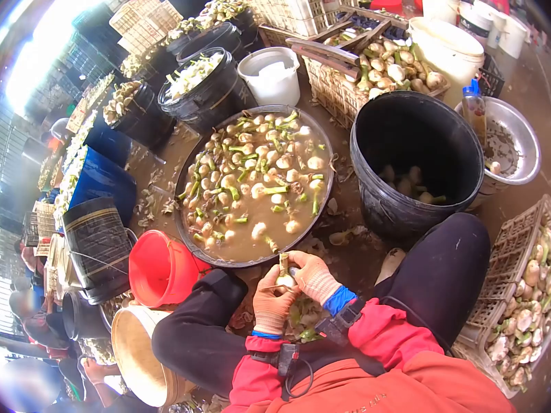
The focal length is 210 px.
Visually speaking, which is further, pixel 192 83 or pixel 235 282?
pixel 192 83

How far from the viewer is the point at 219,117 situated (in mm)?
838

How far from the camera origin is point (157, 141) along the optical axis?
4.044ft

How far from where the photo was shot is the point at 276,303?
1.255 feet

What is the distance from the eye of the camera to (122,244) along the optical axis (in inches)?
29.04

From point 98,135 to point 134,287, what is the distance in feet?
6.177

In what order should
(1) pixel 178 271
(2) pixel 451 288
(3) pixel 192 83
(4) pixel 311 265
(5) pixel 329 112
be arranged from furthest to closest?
(5) pixel 329 112 > (3) pixel 192 83 > (1) pixel 178 271 > (4) pixel 311 265 > (2) pixel 451 288

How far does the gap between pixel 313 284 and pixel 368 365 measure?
0.616 ft

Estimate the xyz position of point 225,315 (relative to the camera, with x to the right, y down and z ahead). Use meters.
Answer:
(-0.130, 0.280, 0.487)

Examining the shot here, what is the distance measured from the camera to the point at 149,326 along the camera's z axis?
0.396 meters

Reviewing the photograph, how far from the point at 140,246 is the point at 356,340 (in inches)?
29.27

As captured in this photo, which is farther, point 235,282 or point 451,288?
point 235,282

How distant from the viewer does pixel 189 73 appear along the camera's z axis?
2.466ft

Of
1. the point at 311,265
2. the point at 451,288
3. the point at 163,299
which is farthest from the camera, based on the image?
the point at 163,299

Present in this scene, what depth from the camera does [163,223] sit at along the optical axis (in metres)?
1.011

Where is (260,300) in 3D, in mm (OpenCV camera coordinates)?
(-30, 188, 396)

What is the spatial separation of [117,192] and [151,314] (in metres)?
1.015

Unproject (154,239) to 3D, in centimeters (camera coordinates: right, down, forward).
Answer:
(-44.4, 11.8, 68.7)

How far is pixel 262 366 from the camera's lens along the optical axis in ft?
1.027

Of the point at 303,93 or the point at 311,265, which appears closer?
the point at 311,265

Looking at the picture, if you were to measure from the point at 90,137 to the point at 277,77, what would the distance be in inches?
77.10

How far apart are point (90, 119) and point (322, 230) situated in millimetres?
1872

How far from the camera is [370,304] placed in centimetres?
32.0
